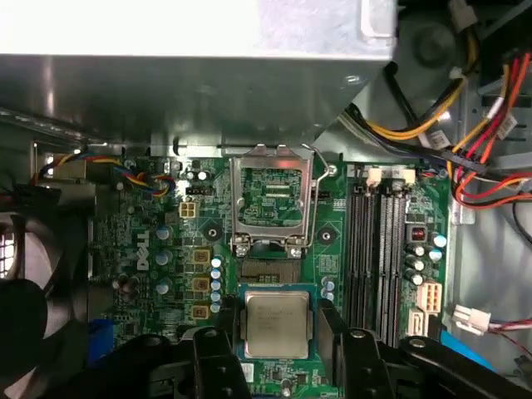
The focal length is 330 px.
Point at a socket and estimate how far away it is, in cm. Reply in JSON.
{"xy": [268, 264], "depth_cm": 21.7}
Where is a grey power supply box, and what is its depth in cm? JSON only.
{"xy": [192, 91], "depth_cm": 10.3}
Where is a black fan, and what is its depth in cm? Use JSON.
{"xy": [21, 300], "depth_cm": 12.5}
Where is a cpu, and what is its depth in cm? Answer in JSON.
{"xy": [275, 325], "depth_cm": 15.6}
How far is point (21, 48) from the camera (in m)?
0.075
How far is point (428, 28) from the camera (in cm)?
22.2
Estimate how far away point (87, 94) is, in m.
0.108
